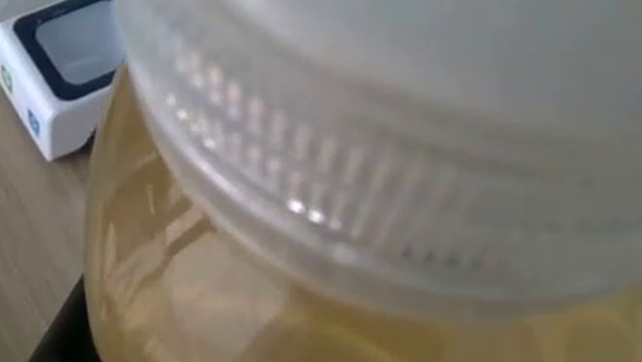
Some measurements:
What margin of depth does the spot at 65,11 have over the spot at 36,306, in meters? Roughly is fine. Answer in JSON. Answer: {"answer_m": 0.07}
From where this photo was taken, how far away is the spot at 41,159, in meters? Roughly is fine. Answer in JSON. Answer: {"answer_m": 0.39}
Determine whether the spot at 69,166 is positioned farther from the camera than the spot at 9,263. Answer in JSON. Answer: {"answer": true}
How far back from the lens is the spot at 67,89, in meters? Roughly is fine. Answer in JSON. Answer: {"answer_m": 0.37}
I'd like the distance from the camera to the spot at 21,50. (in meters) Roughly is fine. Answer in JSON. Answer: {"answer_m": 0.37}
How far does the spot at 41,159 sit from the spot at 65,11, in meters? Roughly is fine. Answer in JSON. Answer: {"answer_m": 0.11}
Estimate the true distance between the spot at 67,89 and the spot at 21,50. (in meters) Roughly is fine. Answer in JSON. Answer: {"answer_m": 0.05}
